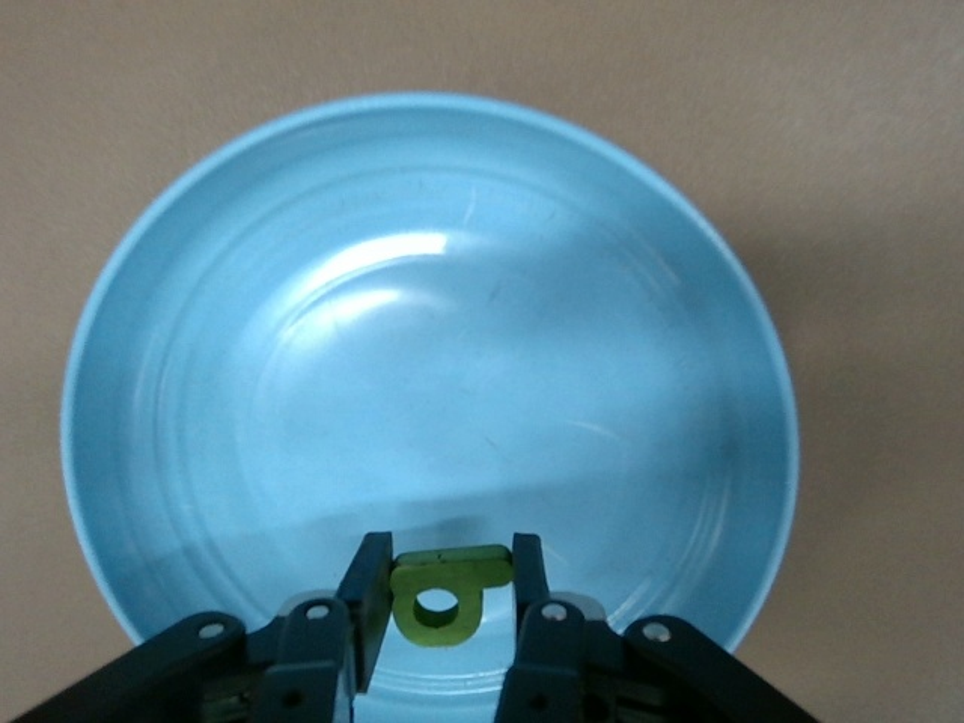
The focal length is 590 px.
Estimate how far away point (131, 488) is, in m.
0.17
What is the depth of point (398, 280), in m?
0.17
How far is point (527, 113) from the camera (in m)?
0.14
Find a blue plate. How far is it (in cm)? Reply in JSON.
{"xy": [430, 320], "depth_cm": 17.0}
